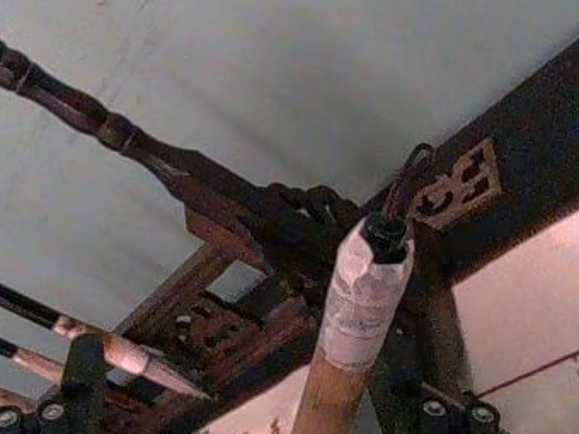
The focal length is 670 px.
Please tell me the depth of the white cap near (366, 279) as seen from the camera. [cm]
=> 14.8 cm.
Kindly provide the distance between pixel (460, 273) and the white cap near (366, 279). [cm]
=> 16.7 cm.
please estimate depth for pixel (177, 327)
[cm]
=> 30.5 cm.
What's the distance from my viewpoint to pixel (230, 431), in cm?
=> 40.2 cm.
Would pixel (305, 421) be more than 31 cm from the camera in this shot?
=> No.
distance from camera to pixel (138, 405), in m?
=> 0.352 m.
